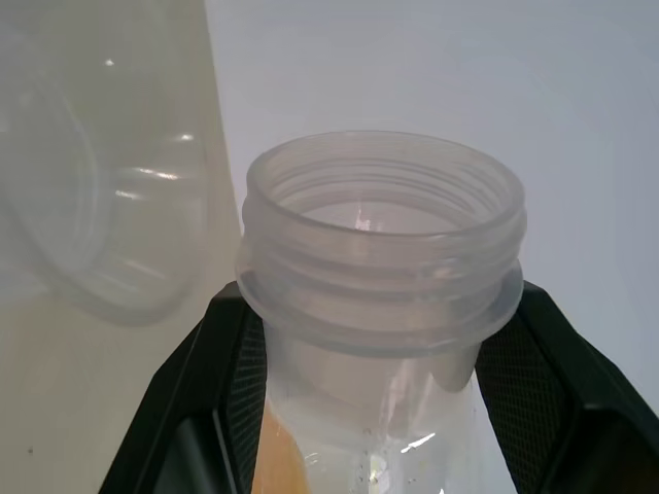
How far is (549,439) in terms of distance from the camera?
6.3 cm

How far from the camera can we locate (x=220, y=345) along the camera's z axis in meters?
0.065

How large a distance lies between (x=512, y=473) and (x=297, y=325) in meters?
0.047

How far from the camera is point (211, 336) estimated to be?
66 mm

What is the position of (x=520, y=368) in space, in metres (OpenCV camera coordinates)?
(0.034, 0.021, 0.070)

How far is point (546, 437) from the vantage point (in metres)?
0.063

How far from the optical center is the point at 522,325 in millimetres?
69

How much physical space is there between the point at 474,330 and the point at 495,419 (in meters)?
0.021

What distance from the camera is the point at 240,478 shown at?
6.5cm

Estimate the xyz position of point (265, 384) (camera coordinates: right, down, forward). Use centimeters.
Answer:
(-1.2, 2.8, 8.3)

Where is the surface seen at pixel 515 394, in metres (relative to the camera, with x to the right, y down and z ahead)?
(0.034, 0.026, 0.071)

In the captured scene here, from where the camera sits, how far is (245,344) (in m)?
0.067

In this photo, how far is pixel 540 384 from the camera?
0.064 meters

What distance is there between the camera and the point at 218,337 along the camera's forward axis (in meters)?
0.066
